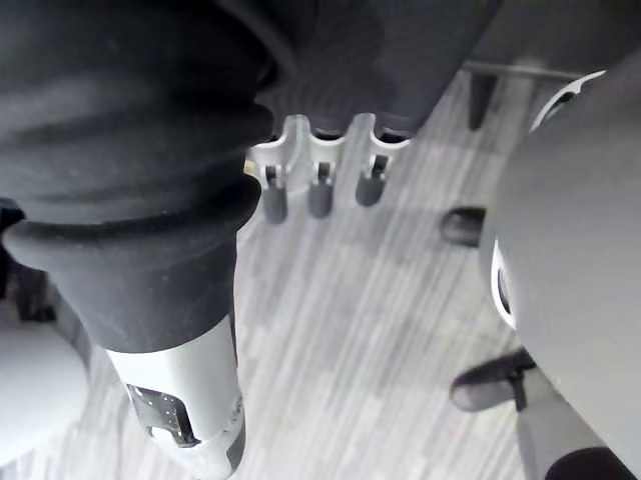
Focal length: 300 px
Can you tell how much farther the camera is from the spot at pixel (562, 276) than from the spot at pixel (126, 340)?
90 millimetres
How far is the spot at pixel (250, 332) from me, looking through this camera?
728 millimetres
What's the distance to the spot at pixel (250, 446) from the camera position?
730 millimetres
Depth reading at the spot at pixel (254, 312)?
724 millimetres
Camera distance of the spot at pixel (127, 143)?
38 millimetres
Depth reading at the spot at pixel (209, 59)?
41 millimetres
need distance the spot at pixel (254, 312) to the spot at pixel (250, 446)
330 millimetres
